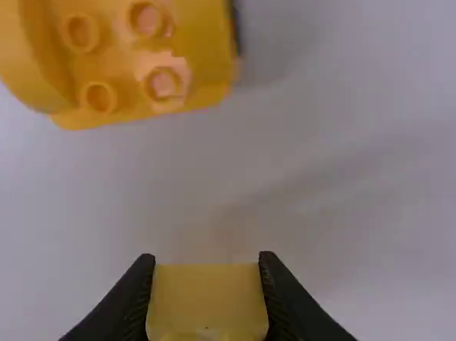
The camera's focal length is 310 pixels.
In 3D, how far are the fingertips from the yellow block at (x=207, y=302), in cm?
1.4 centimeters
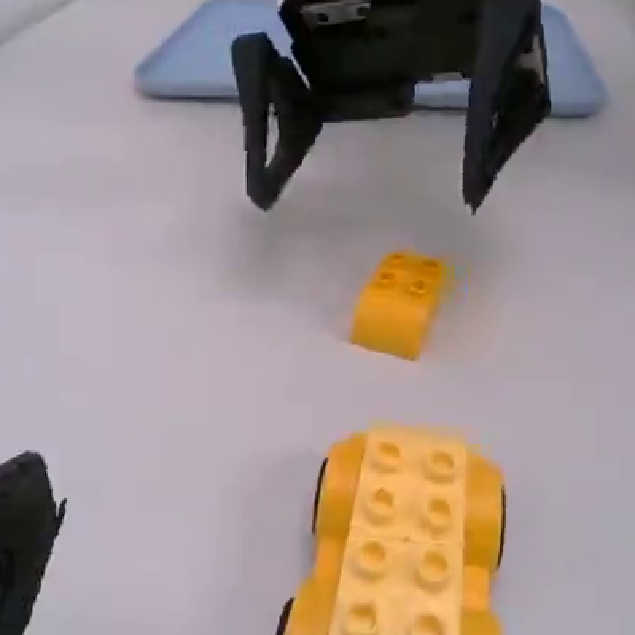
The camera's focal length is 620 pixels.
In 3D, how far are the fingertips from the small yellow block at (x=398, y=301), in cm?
18.2 centimeters
